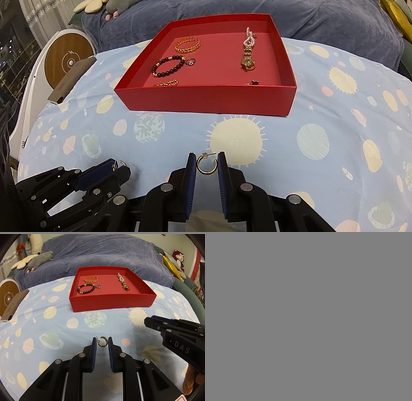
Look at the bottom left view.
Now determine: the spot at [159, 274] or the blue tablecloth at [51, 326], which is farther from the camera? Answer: spot at [159, 274]
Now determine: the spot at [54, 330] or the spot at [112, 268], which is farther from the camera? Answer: spot at [112, 268]
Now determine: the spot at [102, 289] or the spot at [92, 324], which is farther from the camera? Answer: spot at [102, 289]
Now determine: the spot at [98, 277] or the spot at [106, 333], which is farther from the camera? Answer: spot at [98, 277]
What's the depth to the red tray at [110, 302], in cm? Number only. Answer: 19.1
